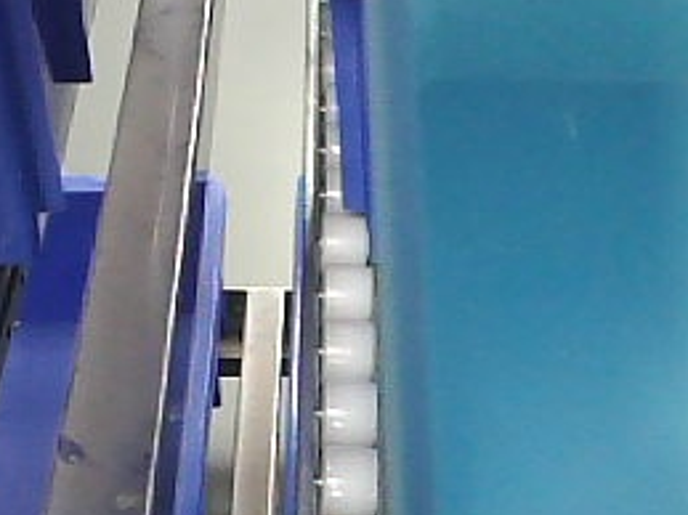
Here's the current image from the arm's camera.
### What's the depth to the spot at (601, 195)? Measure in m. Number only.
0.231

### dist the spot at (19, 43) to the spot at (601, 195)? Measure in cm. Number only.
36.5

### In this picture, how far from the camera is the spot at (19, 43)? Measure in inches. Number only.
21.3

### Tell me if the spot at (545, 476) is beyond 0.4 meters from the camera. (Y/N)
N

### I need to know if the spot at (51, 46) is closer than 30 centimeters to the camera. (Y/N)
N

